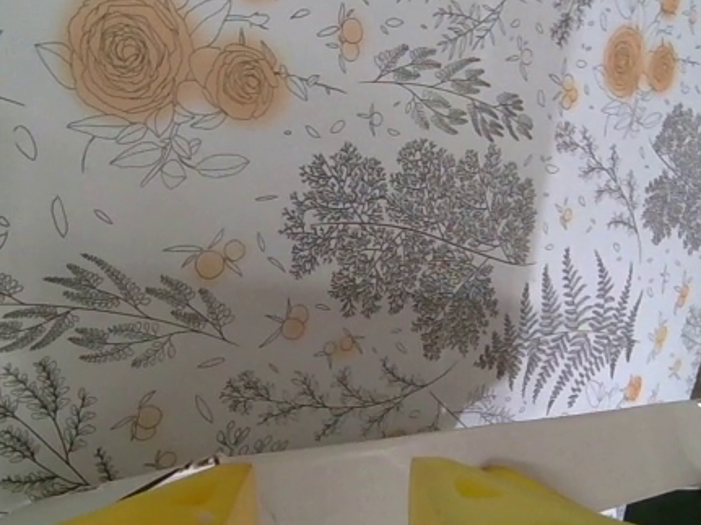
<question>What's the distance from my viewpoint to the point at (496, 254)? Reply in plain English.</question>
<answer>In this image, the depth of the point at (496, 254) is roughly 33.0 centimeters.</answer>
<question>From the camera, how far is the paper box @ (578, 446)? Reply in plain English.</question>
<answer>From the lens, the paper box @ (578, 446) is about 17.7 centimeters away.</answer>
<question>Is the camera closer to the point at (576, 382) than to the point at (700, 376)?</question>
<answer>Yep</answer>
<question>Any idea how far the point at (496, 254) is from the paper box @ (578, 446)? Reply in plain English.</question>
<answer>The point at (496, 254) and the paper box @ (578, 446) are 16.3 centimeters apart.</answer>
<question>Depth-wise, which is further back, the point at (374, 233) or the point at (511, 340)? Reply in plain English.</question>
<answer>Comparing the point at (511, 340) and the point at (374, 233), the more distant object is the point at (511, 340).</answer>
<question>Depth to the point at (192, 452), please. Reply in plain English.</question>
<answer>In this image, the depth of the point at (192, 452) is roughly 24.4 centimeters.</answer>
